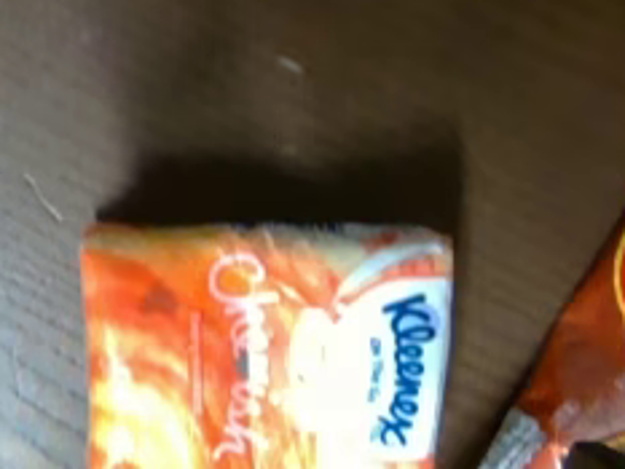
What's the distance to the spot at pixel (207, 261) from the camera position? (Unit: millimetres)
166 mm.
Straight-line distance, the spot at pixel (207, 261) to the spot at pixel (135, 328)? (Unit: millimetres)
19 mm.
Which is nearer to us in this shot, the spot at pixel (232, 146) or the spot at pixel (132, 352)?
The spot at pixel (132, 352).
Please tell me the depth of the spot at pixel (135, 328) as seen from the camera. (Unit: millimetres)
164 mm.
